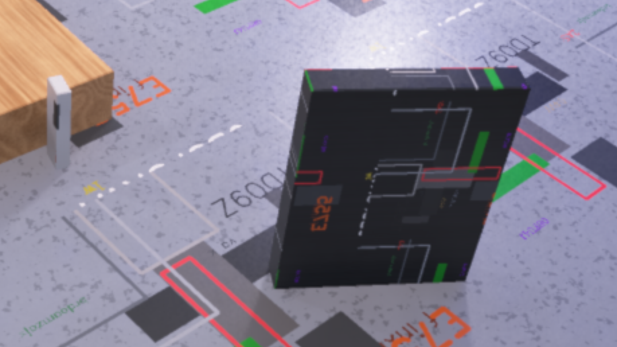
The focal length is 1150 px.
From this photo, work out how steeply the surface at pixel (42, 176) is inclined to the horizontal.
0 deg.
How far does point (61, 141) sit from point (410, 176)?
215 millimetres.
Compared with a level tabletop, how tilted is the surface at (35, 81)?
0 deg.
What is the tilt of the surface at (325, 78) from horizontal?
0 deg.
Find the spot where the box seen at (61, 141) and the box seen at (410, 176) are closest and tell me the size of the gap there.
141 millimetres.
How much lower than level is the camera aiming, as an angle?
41 deg.
